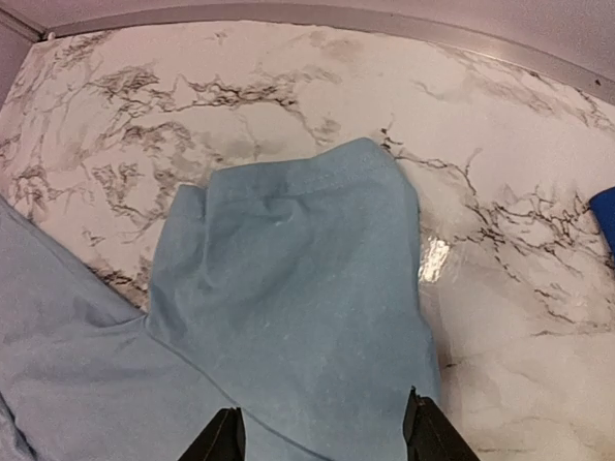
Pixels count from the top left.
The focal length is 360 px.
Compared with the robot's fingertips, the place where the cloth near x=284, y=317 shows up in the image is higher.
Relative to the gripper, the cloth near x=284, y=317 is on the left.
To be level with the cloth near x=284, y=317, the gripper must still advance 101 mm.
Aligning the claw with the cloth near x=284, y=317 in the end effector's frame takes 16 mm left and 37 mm down.
